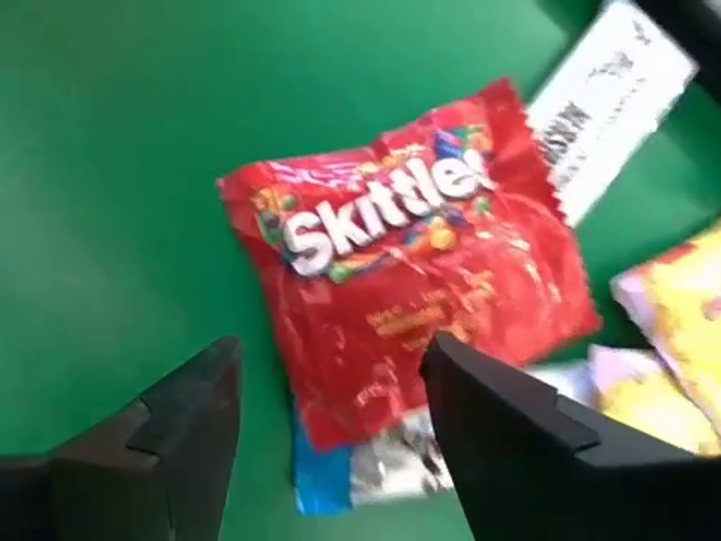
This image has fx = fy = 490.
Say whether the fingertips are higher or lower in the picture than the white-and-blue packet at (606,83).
The fingertips are lower in the picture.
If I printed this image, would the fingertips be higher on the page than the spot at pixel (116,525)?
Yes.
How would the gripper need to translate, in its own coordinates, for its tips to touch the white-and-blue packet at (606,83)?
79 mm to the right, 58 mm up and 53 mm forward, gripper frame.
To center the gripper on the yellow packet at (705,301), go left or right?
Right for the yellow packet at (705,301).
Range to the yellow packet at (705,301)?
Somewhere near 136 mm.
